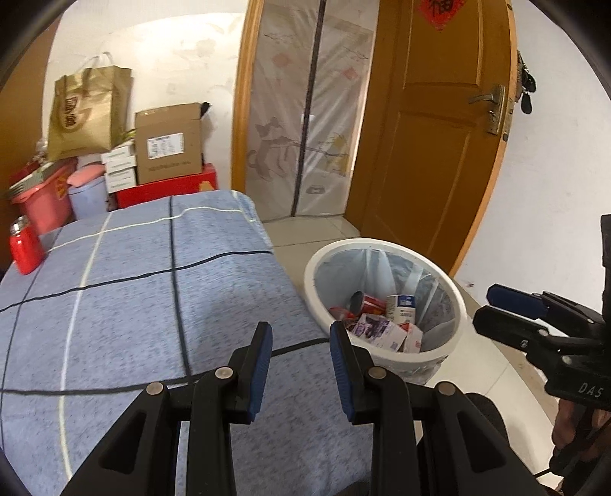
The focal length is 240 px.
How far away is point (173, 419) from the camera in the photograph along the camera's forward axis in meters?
0.060

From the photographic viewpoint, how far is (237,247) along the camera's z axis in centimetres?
33.2

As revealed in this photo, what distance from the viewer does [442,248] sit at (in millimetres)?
746

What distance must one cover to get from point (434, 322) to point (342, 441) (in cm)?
26.8

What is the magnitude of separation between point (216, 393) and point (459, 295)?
35.6 cm

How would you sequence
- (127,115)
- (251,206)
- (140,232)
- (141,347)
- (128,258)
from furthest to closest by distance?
1. (127,115)
2. (251,206)
3. (140,232)
4. (128,258)
5. (141,347)

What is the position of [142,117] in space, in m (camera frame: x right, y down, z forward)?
(-0.521, -0.486, 0.512)

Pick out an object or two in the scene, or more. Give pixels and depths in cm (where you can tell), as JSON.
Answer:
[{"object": "white bin", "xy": [384, 295]}, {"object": "purple-printed carton", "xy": [379, 330], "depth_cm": 26.7}]

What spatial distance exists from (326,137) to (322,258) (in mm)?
1224

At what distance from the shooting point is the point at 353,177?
1476 mm

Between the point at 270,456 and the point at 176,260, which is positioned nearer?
the point at 270,456

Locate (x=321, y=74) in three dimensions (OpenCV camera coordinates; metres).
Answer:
(0.107, -1.097, 1.002)

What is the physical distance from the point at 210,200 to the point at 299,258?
2.640 ft

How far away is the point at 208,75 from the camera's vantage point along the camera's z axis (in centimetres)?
63.7

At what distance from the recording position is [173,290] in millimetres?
253

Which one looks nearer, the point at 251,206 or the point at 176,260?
the point at 176,260

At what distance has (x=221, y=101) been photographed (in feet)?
2.402

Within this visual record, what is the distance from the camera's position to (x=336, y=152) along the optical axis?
1.369 metres
